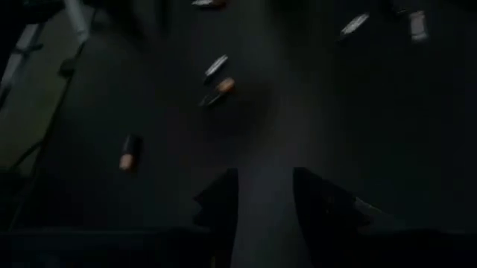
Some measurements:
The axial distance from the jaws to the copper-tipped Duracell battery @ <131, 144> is 19.7 centimetres.
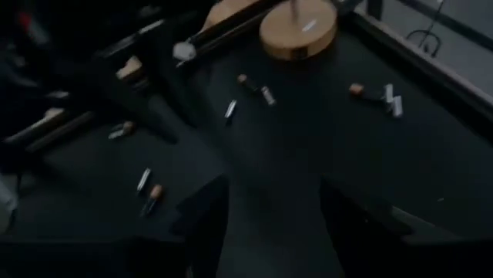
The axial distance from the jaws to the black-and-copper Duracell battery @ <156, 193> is 24.0 centimetres.
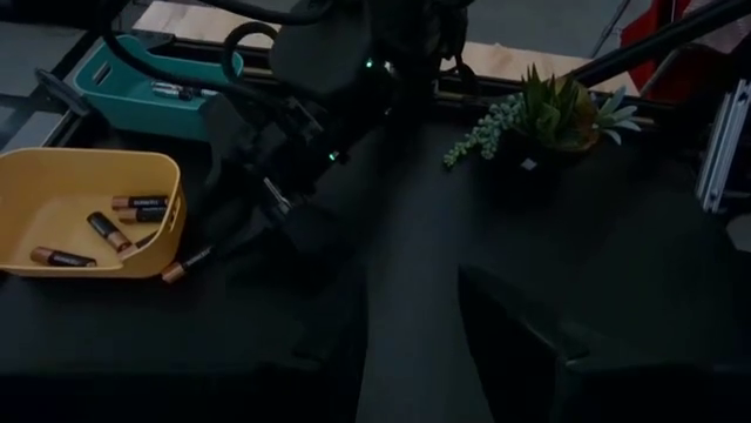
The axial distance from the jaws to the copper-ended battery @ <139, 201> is 24.5 centimetres.
